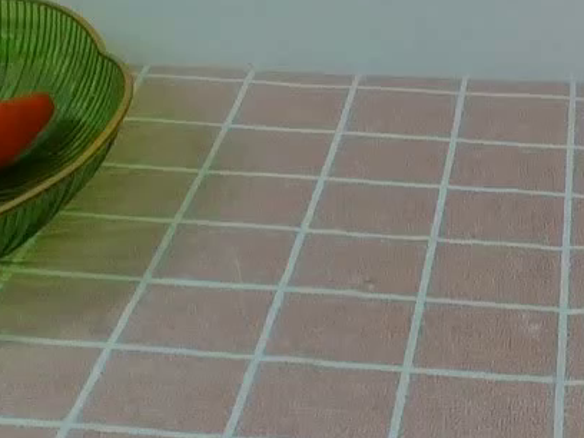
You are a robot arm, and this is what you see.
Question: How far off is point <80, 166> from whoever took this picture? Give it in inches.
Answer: 18.1 inches

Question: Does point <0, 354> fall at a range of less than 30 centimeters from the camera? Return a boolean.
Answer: false

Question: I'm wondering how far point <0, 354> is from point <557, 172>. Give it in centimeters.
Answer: 21.7 centimeters

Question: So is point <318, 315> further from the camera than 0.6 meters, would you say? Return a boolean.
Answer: false

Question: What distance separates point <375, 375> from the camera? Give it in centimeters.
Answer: 38.7 centimeters

